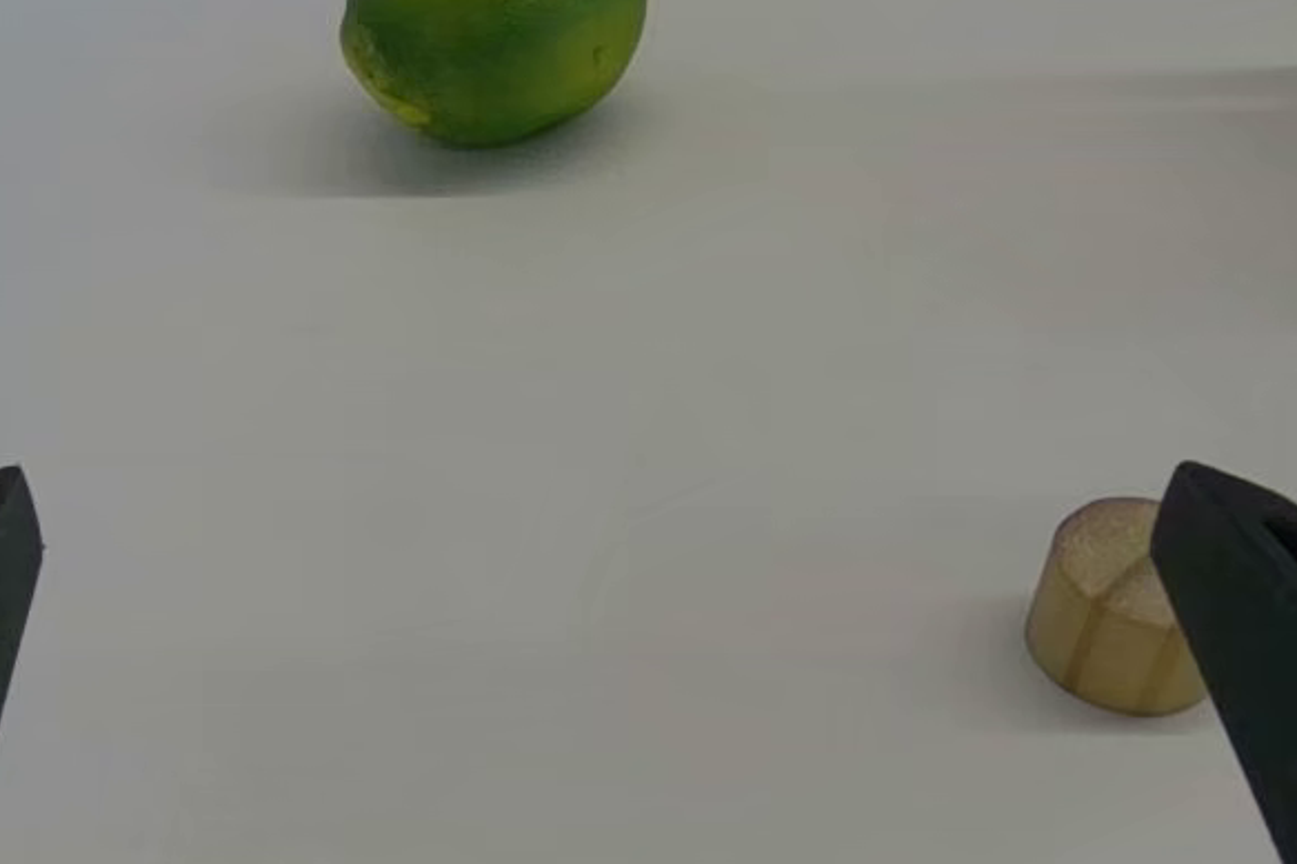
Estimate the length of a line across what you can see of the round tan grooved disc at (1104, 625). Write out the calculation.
Real size: about 3.5 cm
Opposite edges: (1075, 510), (1128, 716)
Size in the image = sqrt((1128 - 1075)^2 + (716 - 510)^2) = 213 px
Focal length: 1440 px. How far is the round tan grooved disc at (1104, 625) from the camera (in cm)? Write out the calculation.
Distance = focal length * real size / size in the image = 1440 * 3.5 / 213 = 23.7 cm
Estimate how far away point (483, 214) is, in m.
0.36
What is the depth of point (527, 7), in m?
0.34
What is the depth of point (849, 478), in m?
0.28
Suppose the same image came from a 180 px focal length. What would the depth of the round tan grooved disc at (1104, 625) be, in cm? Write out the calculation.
Distance = focal length * real size / size in the image = 180 * 3.5 / 213 = 3.0 cm
